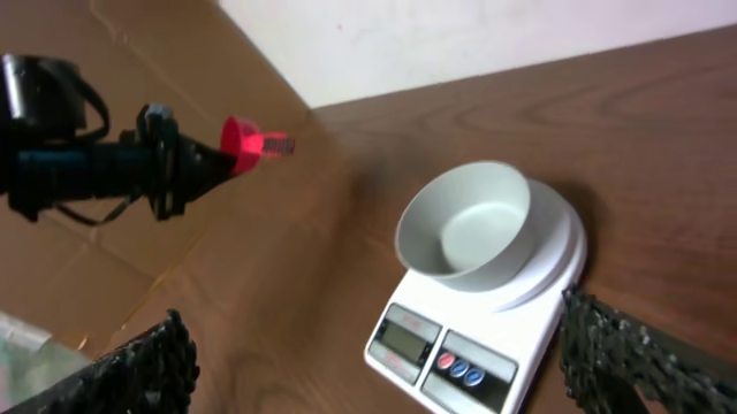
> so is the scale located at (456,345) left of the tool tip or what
no
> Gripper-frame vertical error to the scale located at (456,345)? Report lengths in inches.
down by 6.3 inches
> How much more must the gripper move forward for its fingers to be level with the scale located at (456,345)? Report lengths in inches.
6.2 inches
